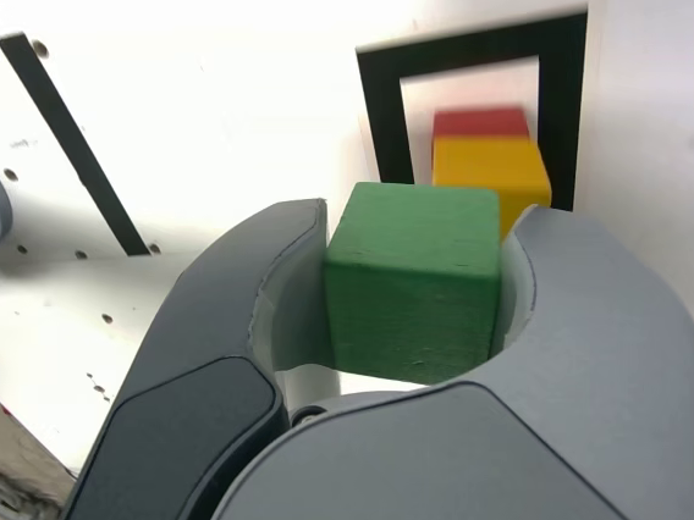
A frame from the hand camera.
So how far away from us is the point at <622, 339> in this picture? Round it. 7 centimeters
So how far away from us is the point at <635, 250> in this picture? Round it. 26 centimeters
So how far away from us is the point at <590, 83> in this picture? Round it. 21 centimeters
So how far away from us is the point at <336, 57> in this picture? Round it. 22 centimeters
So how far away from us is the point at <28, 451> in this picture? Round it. 247 centimeters
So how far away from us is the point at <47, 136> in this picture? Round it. 28 centimeters
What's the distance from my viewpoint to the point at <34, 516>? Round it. 272 centimeters
